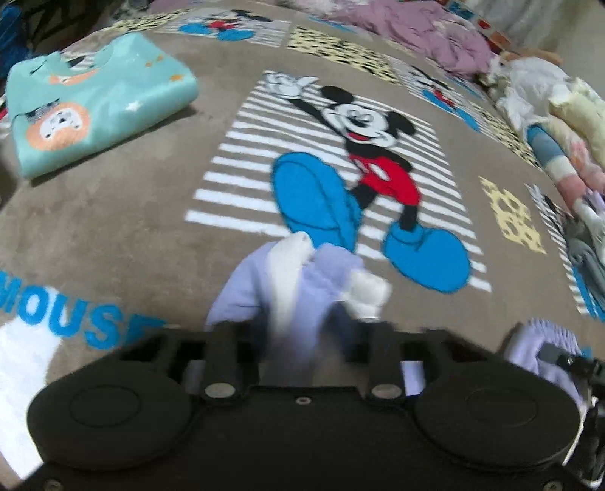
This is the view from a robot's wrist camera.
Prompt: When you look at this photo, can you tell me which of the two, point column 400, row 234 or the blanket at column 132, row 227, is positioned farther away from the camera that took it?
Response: I think point column 400, row 234.

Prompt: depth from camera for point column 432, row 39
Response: Roughly 0.990m.

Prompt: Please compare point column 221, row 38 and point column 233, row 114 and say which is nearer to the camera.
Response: I'd say point column 233, row 114.

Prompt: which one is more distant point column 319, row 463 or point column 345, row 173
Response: I'd go with point column 345, row 173.

